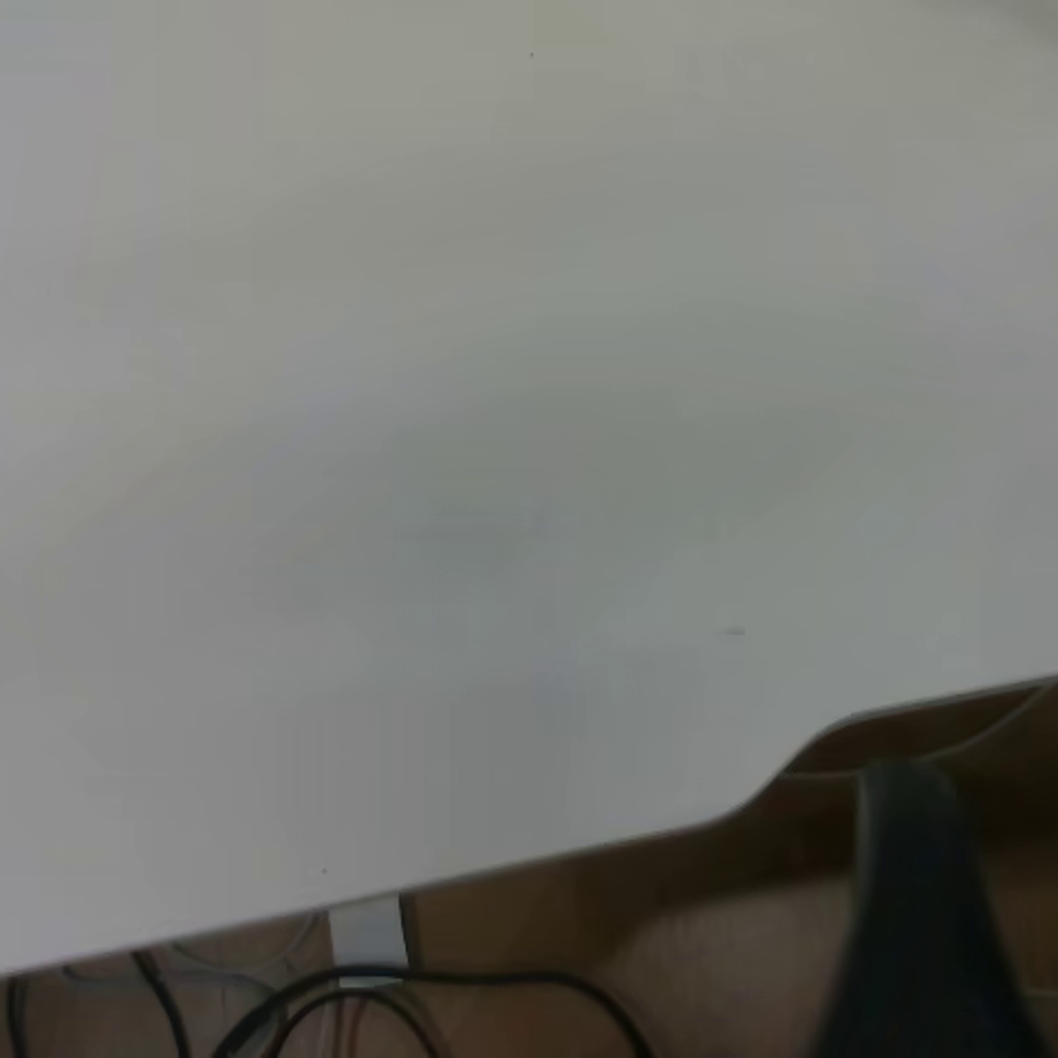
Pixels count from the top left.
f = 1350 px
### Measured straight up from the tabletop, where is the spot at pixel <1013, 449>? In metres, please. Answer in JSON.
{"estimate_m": 0.000}

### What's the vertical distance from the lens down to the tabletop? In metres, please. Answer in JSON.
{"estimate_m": 0.462}

